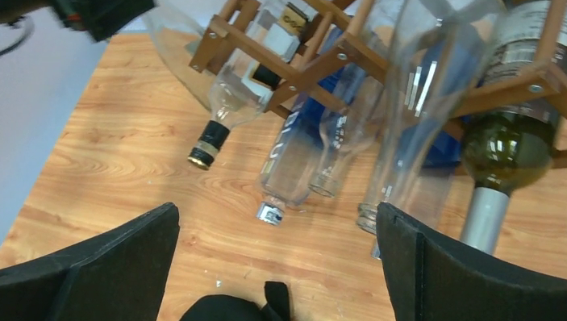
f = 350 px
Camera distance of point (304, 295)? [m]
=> ~0.454 metres
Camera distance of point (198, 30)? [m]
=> ~0.501 metres
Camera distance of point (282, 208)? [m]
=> ~0.439 metres
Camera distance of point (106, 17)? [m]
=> ~0.370 metres
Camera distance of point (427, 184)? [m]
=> ~0.444 metres
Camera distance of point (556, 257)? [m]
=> ~0.383 metres
